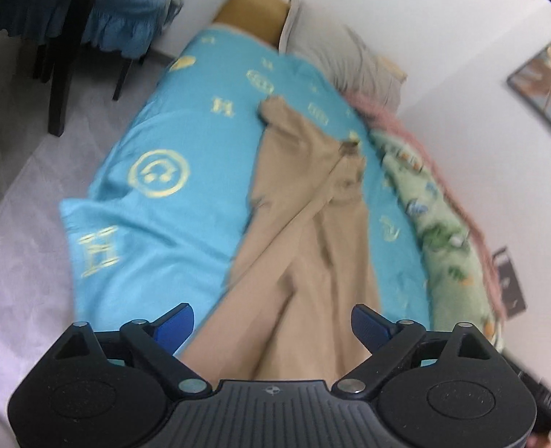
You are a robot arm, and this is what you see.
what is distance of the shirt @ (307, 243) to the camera 373 millimetres
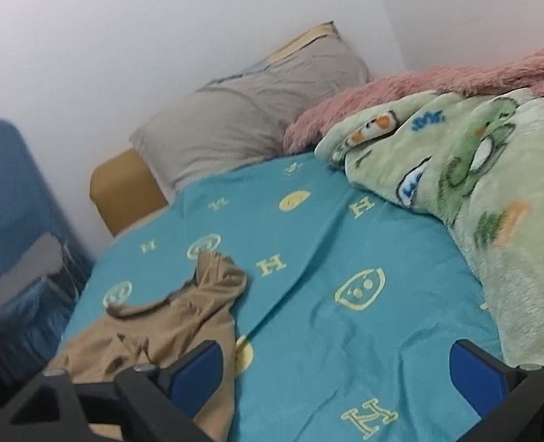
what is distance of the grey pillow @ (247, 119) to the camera 1094 millimetres
